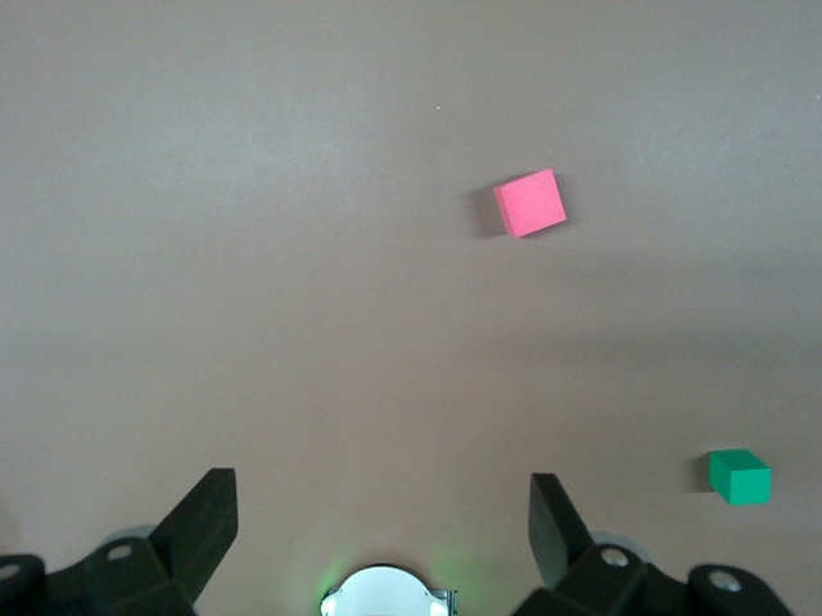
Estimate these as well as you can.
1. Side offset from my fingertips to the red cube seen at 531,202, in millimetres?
138 millimetres to the right.
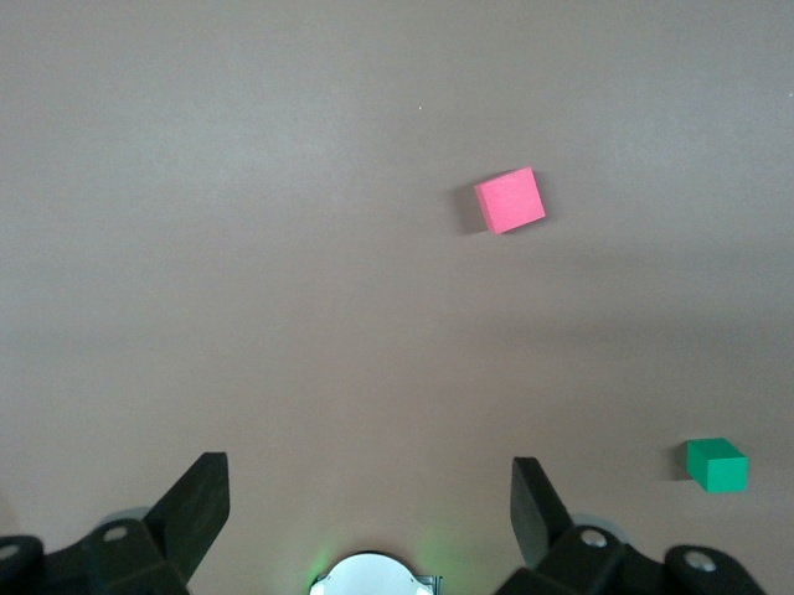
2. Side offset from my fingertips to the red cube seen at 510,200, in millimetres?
134 millimetres to the right.
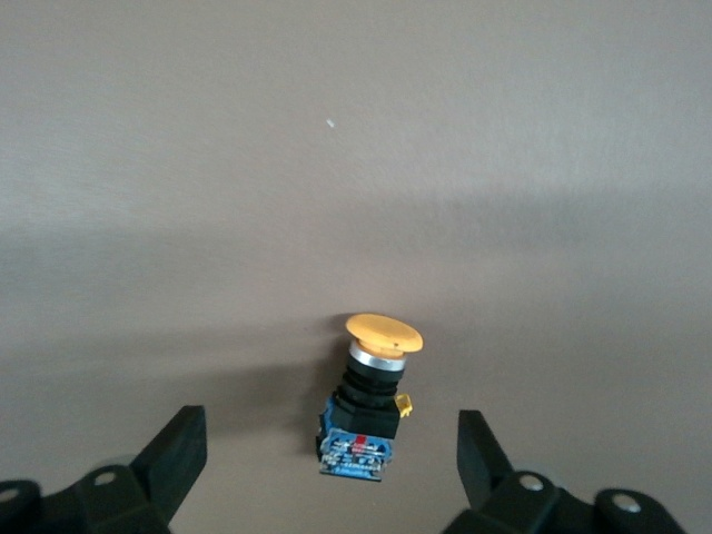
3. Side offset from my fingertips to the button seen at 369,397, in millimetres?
15 millimetres to the right.
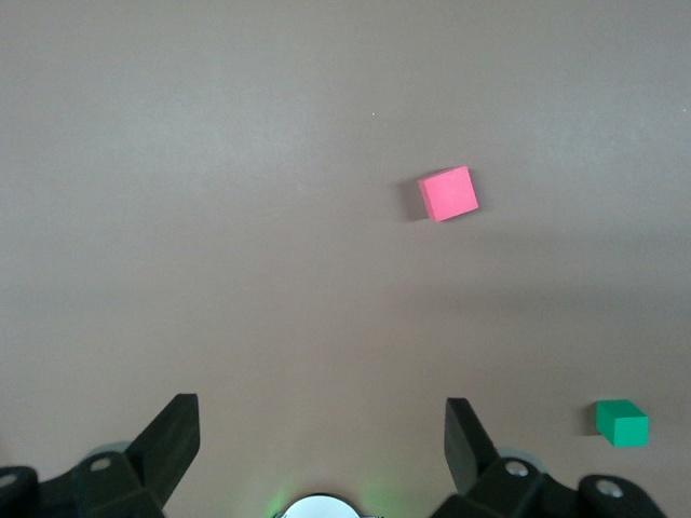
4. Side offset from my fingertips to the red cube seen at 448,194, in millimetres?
143 millimetres to the right.
